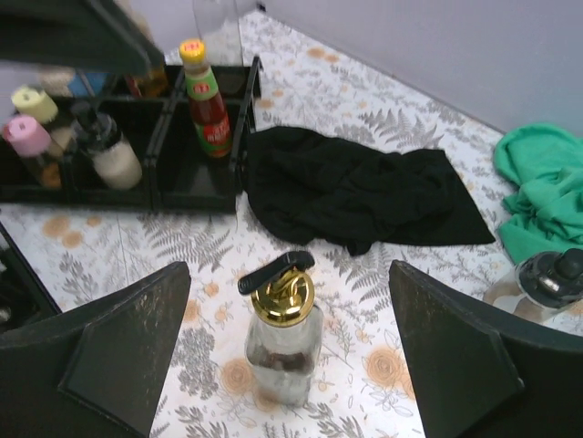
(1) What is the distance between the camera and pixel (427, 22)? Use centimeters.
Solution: Approx. 64.2 centimeters.
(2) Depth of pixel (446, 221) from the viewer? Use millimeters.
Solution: Approx. 516 millimeters.
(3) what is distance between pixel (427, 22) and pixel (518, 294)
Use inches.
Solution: Approx. 20.0 inches.
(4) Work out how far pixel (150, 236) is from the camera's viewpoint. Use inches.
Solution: Approx. 20.4 inches.
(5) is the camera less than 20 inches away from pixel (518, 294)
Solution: Yes.
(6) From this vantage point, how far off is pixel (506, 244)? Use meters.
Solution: Approx. 0.498 meters.
